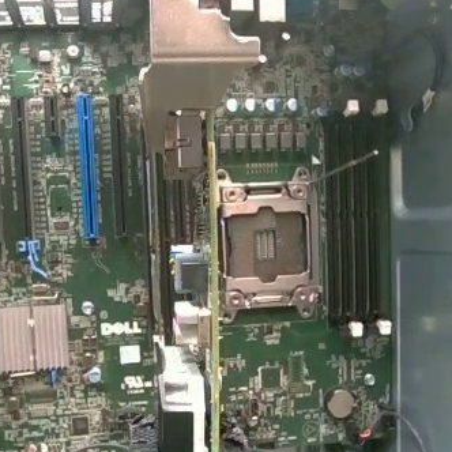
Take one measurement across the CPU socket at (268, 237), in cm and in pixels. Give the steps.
True size ≈ 8.3 cm
Endpoints: (266, 182), (271, 306)
Size in pixels = √((271 - 266)² + (306 - 182)²) = 124 px
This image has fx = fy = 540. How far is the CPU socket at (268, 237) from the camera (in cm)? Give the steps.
Depth = focal length × true size / size in pixels = 540 × 8.3 / 124 = 36.1 cm
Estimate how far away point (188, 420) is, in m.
0.122
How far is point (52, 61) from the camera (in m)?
0.341
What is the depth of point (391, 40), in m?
0.354
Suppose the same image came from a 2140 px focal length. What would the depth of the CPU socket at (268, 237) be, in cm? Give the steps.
Depth = focal length × true size / size in pixels = 2140 × 8.3 / 124 = 143.2 cm
